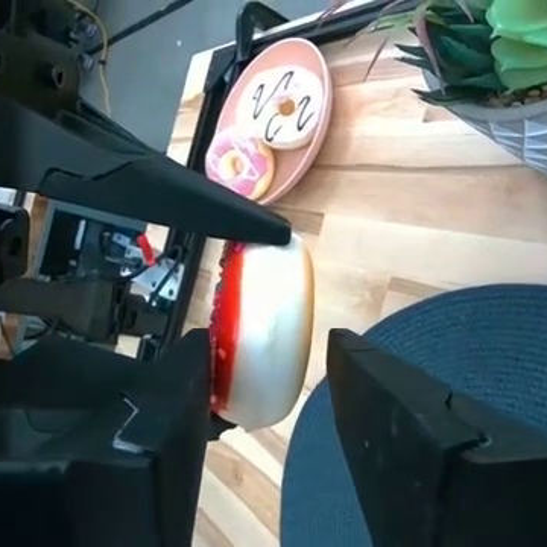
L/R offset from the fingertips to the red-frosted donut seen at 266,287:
Left by 0.3 cm
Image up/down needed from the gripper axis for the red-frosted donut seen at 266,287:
Up
